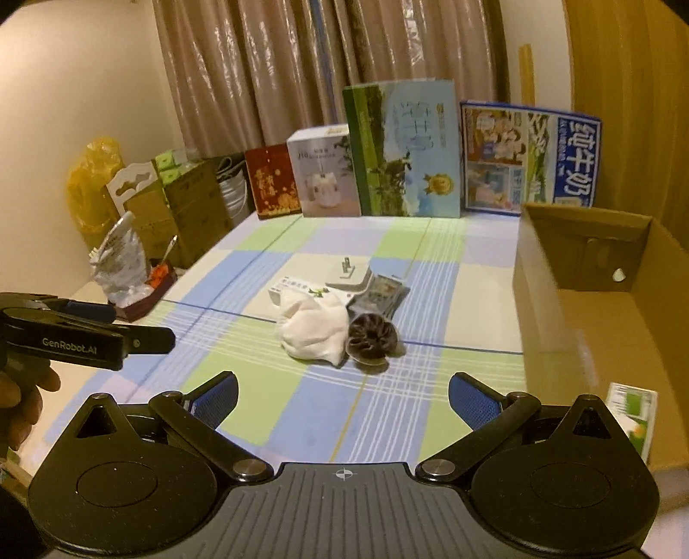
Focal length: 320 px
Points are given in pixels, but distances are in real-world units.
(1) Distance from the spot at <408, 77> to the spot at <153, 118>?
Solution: around 1524 millimetres
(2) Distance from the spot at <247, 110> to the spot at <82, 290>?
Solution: around 1278 millimetres
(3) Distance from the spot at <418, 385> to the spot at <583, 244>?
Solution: around 286 millimetres
